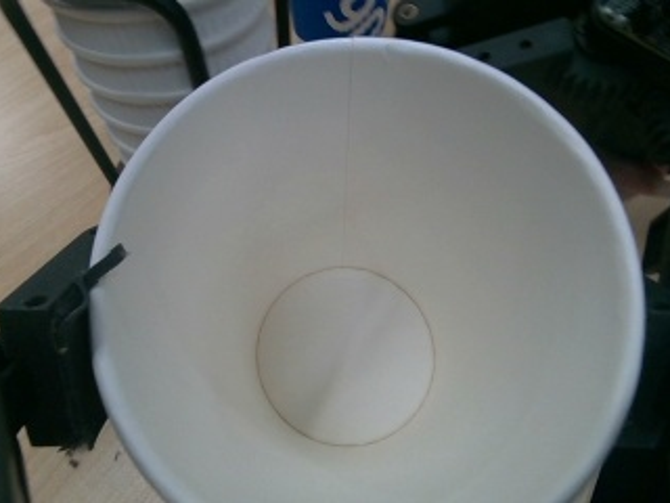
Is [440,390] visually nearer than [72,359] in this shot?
No

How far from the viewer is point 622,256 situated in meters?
0.069

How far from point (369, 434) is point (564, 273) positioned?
63mm

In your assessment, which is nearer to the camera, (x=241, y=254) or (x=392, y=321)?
(x=241, y=254)

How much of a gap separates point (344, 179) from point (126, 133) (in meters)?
0.112

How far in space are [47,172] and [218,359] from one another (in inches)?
8.71

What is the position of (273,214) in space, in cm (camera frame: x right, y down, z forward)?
(-1.5, -0.9, 10.7)

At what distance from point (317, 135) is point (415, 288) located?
5.3cm

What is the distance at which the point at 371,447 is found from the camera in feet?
0.354

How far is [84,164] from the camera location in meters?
0.257

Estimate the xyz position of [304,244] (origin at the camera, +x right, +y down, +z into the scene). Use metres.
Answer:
(-0.009, -0.002, 0.125)

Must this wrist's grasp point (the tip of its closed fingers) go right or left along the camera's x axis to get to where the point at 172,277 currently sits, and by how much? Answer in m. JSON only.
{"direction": "left", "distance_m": 0.027}

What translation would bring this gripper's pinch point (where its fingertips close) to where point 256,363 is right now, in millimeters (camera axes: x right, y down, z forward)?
(-18, 36, 17)

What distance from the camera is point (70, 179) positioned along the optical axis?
25.0cm

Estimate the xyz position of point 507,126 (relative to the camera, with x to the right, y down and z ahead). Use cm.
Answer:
(3.0, -2.2, 8.2)

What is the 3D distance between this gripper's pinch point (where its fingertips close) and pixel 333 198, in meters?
0.010

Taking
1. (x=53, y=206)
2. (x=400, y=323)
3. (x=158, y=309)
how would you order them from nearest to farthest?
(x=158, y=309)
(x=400, y=323)
(x=53, y=206)

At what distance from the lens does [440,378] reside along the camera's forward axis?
0.368 feet

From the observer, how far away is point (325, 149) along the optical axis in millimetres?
99

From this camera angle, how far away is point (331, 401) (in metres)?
0.121

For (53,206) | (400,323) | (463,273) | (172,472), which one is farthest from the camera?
(53,206)

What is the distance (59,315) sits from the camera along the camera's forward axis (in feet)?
0.211

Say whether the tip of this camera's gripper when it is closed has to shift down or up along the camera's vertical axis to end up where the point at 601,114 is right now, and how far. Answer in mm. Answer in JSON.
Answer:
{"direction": "up", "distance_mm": 32}

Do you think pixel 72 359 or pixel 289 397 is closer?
pixel 72 359

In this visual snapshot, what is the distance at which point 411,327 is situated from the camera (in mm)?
128

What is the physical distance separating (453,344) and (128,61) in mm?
131
